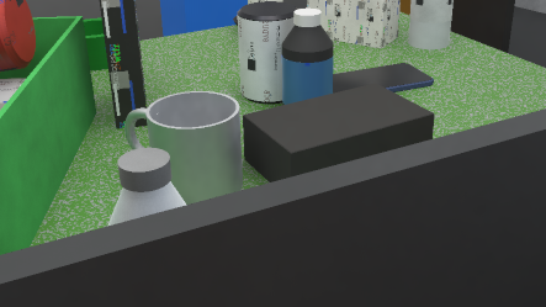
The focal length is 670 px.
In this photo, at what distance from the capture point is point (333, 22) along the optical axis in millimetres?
1015

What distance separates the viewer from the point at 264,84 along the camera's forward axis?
79.9 cm

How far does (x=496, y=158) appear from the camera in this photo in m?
0.362

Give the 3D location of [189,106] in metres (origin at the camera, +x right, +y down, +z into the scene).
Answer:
(-0.082, -0.046, 0.650)

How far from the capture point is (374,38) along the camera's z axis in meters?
0.988

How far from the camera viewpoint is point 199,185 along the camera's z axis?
0.598 meters

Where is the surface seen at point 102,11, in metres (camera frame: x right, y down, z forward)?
(-0.179, -0.149, 0.697)

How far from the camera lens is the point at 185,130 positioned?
0.572 m

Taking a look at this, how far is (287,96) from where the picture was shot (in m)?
0.763

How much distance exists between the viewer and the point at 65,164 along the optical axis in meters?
0.669

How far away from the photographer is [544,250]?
418 mm
